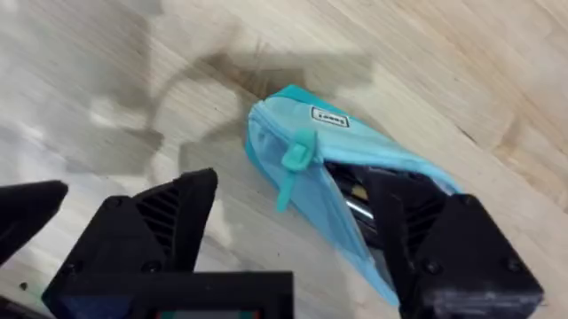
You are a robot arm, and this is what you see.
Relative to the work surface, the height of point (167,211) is 17 cm.
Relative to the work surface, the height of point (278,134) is 8 cm.
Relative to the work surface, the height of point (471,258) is 23 cm.
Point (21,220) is 17 cm above the work surface.
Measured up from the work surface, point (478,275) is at 24 cm.
